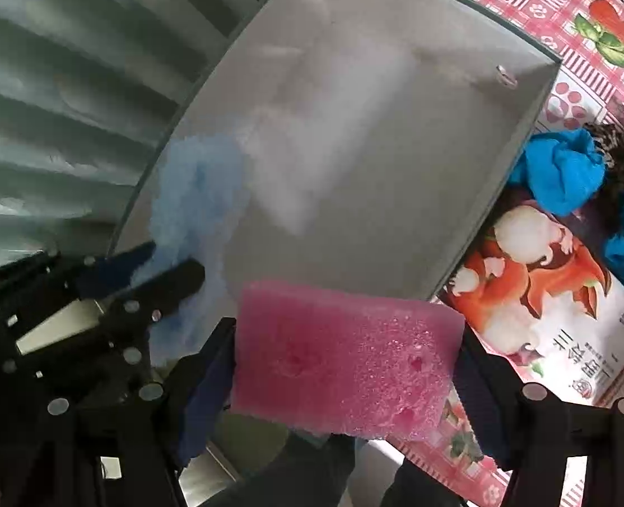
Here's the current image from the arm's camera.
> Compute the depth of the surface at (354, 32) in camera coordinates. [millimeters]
269 mm
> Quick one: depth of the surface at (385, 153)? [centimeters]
26.7 cm
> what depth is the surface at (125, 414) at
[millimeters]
68 mm
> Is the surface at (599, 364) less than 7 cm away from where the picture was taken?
no
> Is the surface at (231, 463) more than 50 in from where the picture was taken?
no
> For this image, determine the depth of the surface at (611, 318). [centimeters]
16.1 cm
